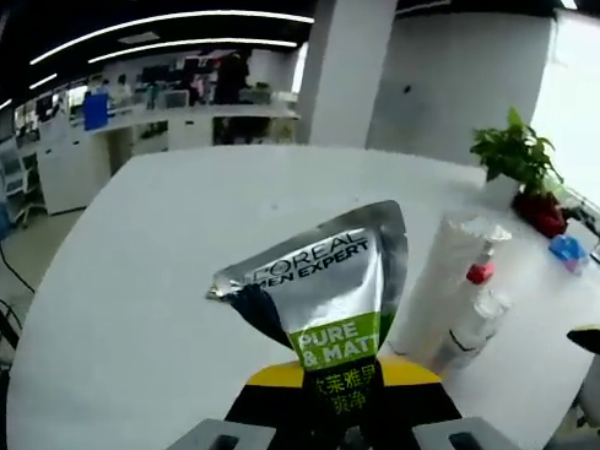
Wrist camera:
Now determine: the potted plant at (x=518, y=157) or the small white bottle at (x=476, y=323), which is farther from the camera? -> potted plant
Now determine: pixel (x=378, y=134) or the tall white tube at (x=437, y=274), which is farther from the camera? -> pixel (x=378, y=134)
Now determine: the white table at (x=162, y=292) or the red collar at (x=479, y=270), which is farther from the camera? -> white table
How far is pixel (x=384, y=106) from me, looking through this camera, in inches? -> 121.4
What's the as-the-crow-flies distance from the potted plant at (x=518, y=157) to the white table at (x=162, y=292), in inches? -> 40.2
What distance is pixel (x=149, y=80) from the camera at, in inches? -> 139.2
